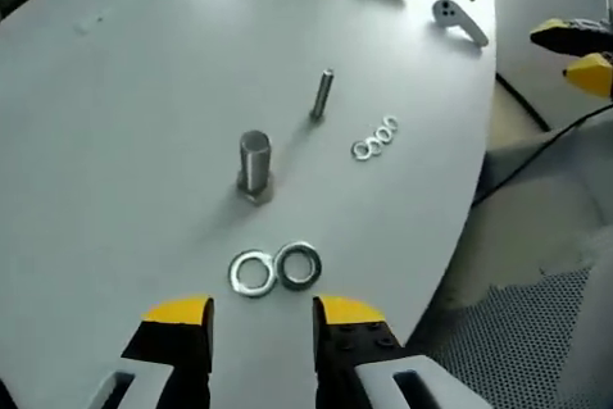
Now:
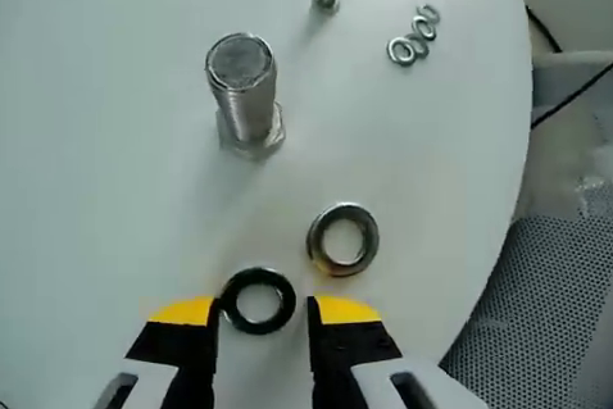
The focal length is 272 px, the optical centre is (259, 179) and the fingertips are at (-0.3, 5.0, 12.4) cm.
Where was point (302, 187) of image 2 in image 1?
[278, 229]
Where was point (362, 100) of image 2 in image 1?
[328, 181]
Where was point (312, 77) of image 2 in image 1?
[298, 163]
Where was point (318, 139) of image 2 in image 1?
[294, 200]
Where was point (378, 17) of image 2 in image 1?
[351, 126]
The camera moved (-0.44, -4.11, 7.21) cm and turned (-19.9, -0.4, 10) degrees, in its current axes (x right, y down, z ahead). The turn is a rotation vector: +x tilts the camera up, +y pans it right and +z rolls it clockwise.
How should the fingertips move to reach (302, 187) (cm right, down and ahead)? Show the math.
Same point in image 1: (278, 229)
Lens distortion: small
Corrected for the turn = (278, 229) rotated by (19.9, 0.4, -10) degrees = (280, 130)
Shift in y = 130 - 187 = -57 px
Pixels from centre = 130 - 179 = -49 px
Depth = (focal length * move down - pixels from centre * move ahead) / shift = (272 * (-4.11) - (-49) * 7.21) / (-57) = (-1117.92 - (-353.29)) / (-57) = -764.63 / (-57) = 13.4 cm
Right of the camera = (x - centre x) * depth / focal length = (302 - 259) * 13.4 / 272 = 2.1 cm
Down from the camera = (y - centre y) * depth / focal length = (187 - 179) * 13.4 / 272 = 0.4 cm
From the fingertips = (right, down, depth) - fingertips = (2.1, 0.4, 13.4) - (-0.3, 5.0, 12.4) = (2.4, -4.6, 1.0) cm
Is that point where the fingertips would close? no
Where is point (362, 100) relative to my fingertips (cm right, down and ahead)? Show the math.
Same point in image 1: (328, 181)
Lens distortion: too large to triangulate
Depth by eye: about 13.6 cm
Right of the camera: about 5.6 cm
Down from the camera: about -4.3 cm
From the fingertips = (right, down, depth) - fingertips = (5.6, -4.3, 13.6) - (-0.3, 5.0, 12.4) = (5.9, -9.3, 1.2) cm
Is that point where the fingertips would close? no
